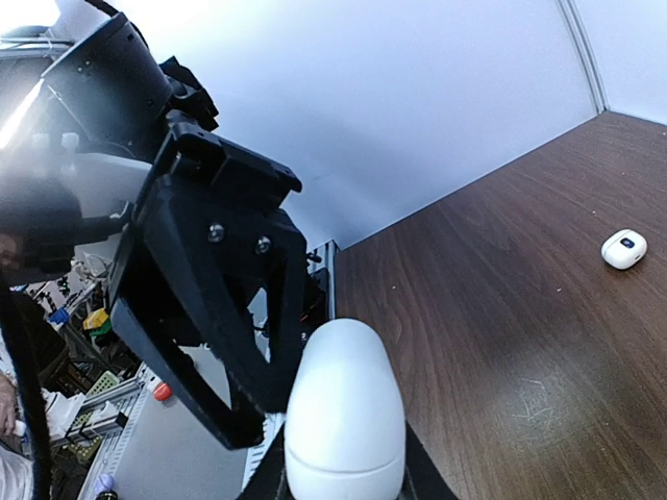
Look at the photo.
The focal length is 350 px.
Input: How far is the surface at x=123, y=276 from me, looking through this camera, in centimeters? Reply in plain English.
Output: The surface at x=123, y=276 lies at roughly 12.2 cm from the camera.
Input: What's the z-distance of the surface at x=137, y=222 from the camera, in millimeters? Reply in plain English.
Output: The camera sees the surface at x=137, y=222 at a depth of 123 mm.
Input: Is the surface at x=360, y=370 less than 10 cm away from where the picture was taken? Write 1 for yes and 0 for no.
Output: 1
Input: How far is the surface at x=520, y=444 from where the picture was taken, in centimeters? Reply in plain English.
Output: From the viewpoint of this photo, the surface at x=520, y=444 is 23.8 cm away.
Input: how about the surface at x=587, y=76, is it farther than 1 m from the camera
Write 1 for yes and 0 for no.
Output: 0
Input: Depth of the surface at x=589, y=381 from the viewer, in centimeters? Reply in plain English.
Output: The camera is separated from the surface at x=589, y=381 by 24.3 cm.
